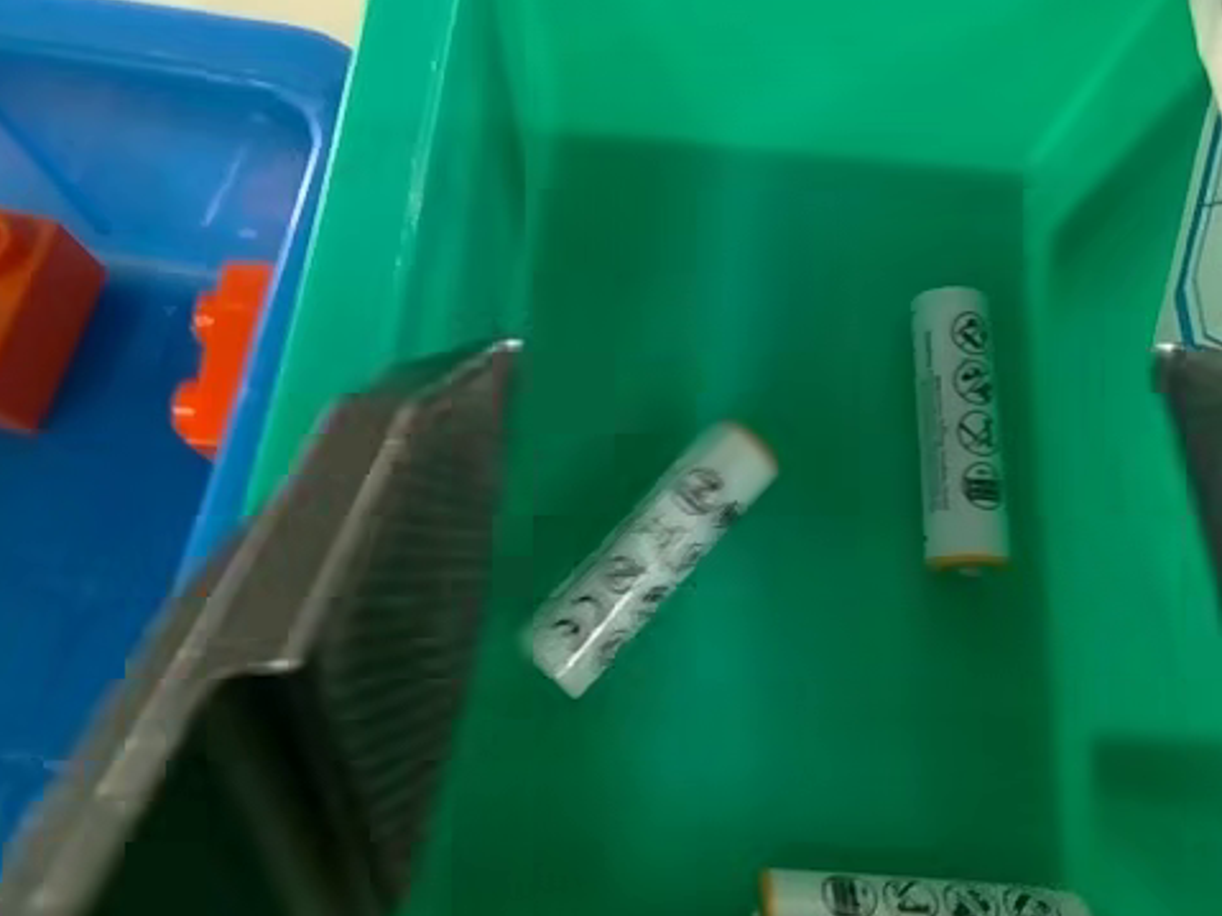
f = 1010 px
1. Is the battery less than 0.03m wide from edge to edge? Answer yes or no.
Yes.
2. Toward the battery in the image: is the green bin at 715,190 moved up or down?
down
